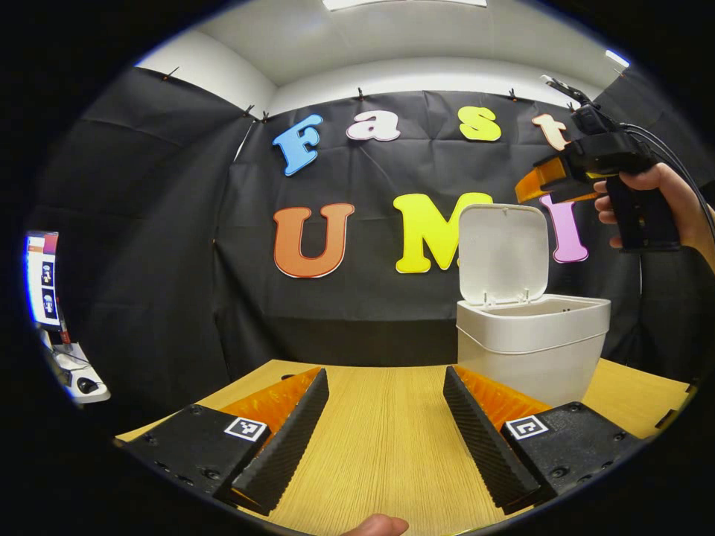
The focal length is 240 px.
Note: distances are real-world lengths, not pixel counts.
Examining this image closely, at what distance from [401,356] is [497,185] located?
74.2 cm

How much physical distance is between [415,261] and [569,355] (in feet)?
1.892

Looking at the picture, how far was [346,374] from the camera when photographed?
575mm

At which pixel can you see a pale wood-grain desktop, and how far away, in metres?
(385, 439), 0.291 metres

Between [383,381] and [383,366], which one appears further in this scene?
[383,366]

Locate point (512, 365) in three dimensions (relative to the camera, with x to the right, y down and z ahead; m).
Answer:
(0.159, 0.119, 0.192)

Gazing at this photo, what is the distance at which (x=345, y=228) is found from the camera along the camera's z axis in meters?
0.783

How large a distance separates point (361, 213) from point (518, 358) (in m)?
0.688

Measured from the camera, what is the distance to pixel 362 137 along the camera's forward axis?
0.801 meters

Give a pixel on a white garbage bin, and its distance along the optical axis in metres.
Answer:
[532,344], 0.179 metres

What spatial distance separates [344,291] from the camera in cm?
75.5

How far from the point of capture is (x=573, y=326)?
0.162 meters

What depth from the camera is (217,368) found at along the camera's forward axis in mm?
691

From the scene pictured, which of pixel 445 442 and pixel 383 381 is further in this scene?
pixel 383 381

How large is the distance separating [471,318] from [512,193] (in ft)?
2.190

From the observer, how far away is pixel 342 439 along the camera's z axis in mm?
294

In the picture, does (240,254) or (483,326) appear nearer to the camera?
(483,326)

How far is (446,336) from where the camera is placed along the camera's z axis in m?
0.683

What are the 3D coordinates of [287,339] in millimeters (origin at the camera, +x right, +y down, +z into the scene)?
(-246, 275, 767)
